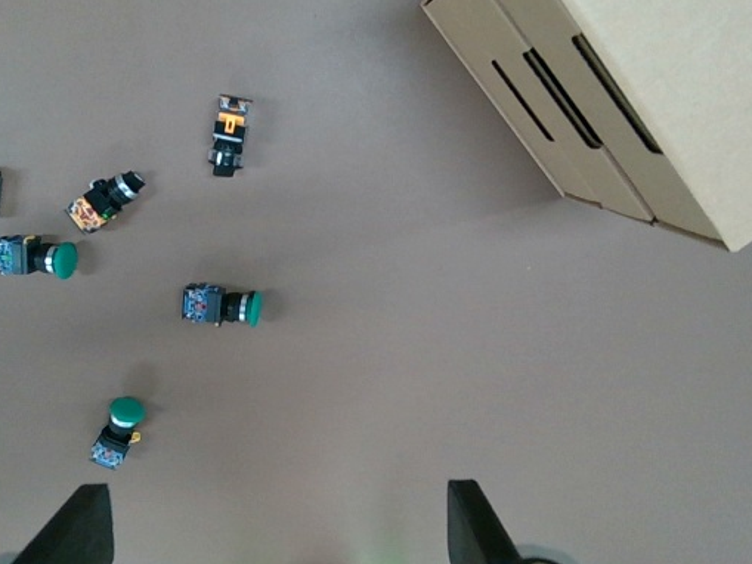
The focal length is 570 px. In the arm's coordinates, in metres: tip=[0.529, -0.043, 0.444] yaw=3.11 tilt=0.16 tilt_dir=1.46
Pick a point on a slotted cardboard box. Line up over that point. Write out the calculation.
Slotted cardboard box: at (628, 47)
Going straight down, the gripper lands at: (308, 224)
Offset right in the image ≈ 0.184 m
Offset up in the image ≈ 0.142 m
Image right, in the arm's axes = (cos(yaw), sin(yaw)) = (cos(3.11), sin(3.11)) = (-1.000, 0.032)
Image up, in the arm's axes = (-sin(yaw), cos(yaw)) = (-0.032, -1.000)
Move = offset right · image right + offset up · image up = 0.184 · (-1.000, 0.032) + 0.142 · (-0.032, -1.000) = (-0.189, -0.136) m
New position = tip + move = (0.529, -0.043) + (-0.189, -0.136) = (0.340, -0.179) m
Length of the move = √((-0.189)² + (-0.136)²) = 0.233 m
Lined up before moving (within 0.02 m)? 0.233 ≥ 0.02, so no
